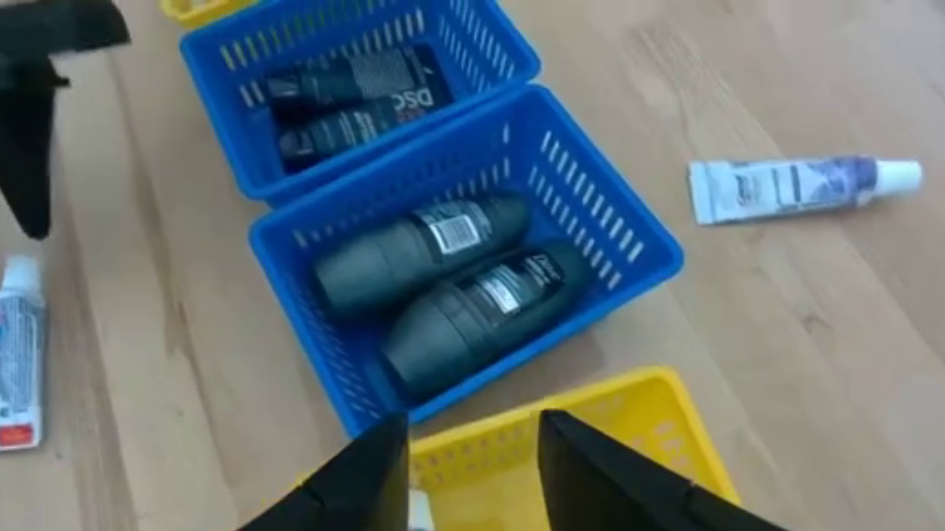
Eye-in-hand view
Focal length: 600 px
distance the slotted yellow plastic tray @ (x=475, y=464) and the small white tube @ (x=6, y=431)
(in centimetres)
about 22.9 cm
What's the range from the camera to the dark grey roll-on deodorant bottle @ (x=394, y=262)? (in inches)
about 10.5 in
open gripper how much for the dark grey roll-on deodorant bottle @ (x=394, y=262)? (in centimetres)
about 3.4 cm
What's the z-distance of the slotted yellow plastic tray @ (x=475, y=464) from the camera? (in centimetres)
about 25.1 cm
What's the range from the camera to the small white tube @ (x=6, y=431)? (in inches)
about 11.4 in
